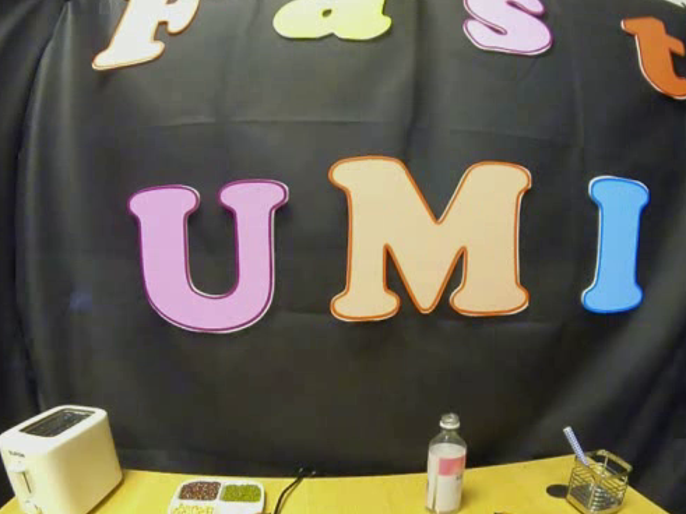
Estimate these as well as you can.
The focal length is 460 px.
How far is point (159,240) from where the picture was taken (centimeters)? Roughly is fine. Spell it out.
seventy-six centimetres

At what distance from the camera does point (334,221) appear (centimeters)? Roughly is fine. Spell it out.
seventy-four centimetres

What depth does the camera see point (630,162) at (centimeters)? Roughly is fine. Spell it out.
seventy-four centimetres

